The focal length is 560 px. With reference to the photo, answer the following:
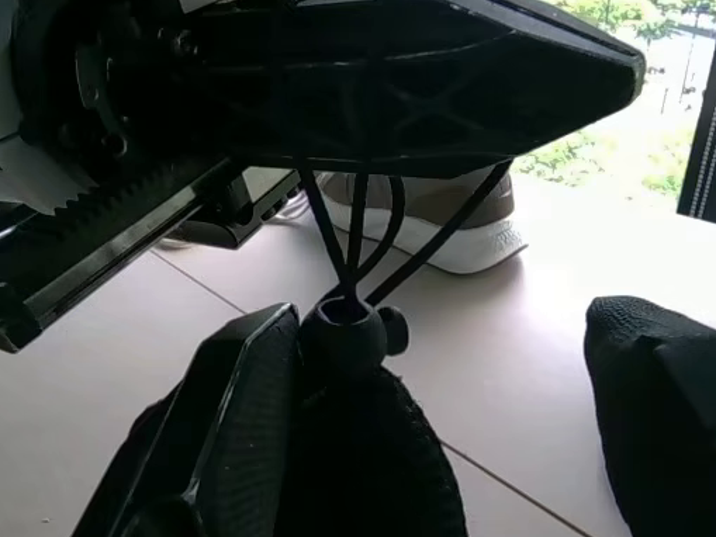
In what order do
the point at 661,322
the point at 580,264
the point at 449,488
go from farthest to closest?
the point at 580,264
the point at 449,488
the point at 661,322

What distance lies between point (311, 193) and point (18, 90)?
60mm

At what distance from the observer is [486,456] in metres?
0.303

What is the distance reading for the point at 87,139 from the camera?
4.56 inches

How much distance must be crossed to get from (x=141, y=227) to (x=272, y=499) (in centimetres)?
5.8

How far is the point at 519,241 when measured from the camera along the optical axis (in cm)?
45.3

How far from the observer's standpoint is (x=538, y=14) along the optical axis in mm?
82

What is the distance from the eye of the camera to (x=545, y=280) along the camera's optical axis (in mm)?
459

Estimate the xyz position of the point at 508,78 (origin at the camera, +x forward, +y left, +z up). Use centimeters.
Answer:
(8.3, -2.3, 2.8)

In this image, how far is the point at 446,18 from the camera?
0.082 meters

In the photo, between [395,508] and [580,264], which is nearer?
[395,508]

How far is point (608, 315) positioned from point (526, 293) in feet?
1.212

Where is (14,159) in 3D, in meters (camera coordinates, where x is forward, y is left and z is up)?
(0.118, 0.070, 0.022)

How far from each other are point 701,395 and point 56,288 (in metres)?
0.094

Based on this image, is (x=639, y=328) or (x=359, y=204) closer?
(x=639, y=328)

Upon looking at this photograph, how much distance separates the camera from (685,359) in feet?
0.215

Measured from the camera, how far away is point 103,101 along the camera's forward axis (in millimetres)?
110

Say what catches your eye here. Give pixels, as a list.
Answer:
- black drawstring pouch (352, 510)
